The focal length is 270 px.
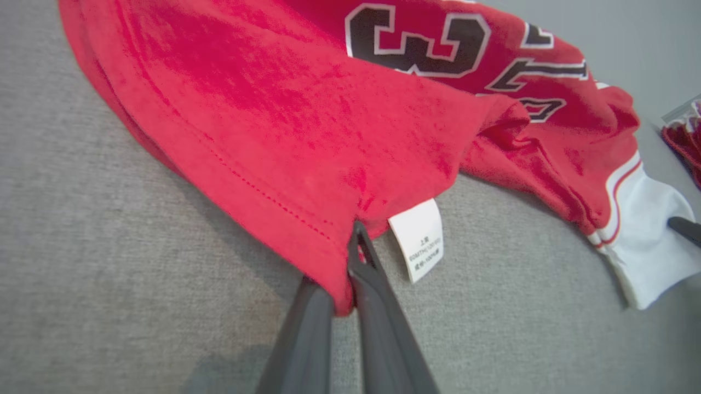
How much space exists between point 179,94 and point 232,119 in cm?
2.4

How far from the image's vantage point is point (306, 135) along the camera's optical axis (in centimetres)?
12.3

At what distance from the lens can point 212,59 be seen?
0.117m

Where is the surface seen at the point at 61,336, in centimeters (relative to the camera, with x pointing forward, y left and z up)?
(7.4, 8.5, -4.3)

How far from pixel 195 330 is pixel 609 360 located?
0.203 meters

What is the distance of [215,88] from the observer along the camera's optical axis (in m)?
0.117

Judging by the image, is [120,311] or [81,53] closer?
[120,311]

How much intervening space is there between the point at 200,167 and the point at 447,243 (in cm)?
11.2

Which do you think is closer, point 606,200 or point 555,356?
point 555,356

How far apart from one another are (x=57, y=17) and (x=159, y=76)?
0.057 meters

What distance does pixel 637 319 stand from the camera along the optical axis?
0.511 ft

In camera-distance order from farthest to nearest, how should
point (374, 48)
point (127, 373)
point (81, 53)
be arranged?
1. point (374, 48)
2. point (81, 53)
3. point (127, 373)

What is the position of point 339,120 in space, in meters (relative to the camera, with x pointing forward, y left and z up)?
(0.129, 0.005, 0.033)

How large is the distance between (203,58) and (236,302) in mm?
103

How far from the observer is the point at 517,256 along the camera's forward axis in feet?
0.461

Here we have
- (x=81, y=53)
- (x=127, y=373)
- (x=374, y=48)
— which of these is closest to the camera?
(x=127, y=373)

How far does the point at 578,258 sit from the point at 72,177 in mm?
247

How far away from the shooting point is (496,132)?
15.2 cm

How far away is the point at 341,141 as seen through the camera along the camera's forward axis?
12.7 cm

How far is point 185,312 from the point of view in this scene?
8.6cm

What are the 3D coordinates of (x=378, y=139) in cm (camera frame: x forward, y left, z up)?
(13.1, -1.4, 2.5)

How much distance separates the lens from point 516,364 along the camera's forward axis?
4.64 inches

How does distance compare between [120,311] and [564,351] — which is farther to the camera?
[564,351]
